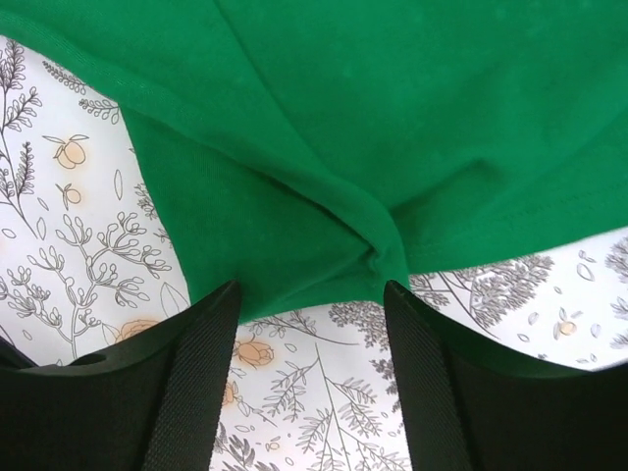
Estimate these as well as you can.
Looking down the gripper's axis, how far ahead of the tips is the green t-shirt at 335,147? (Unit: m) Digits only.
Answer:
0.047
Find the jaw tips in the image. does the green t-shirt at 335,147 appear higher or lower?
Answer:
Higher.
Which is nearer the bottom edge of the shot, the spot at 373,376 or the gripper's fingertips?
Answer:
The spot at 373,376.
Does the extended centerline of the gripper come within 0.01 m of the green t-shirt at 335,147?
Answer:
Nope.
